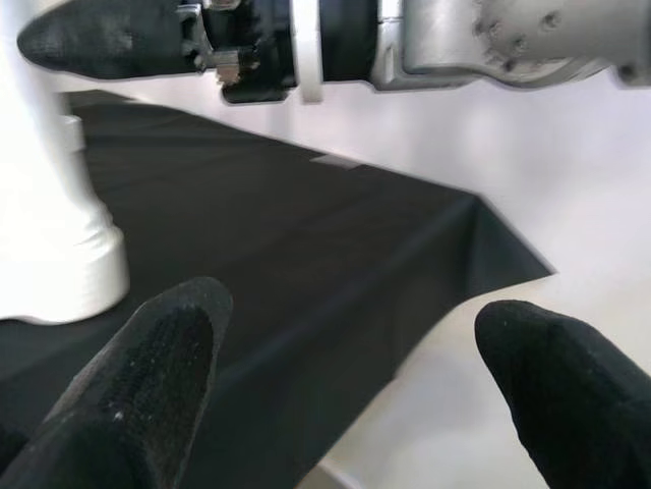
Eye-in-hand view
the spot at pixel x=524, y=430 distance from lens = 0.083 metres
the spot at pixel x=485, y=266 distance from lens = 0.432 metres
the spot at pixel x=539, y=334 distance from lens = 0.079 metres
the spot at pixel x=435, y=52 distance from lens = 0.145 metres
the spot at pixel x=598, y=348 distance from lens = 0.070 metres
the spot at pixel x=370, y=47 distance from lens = 0.155 metres
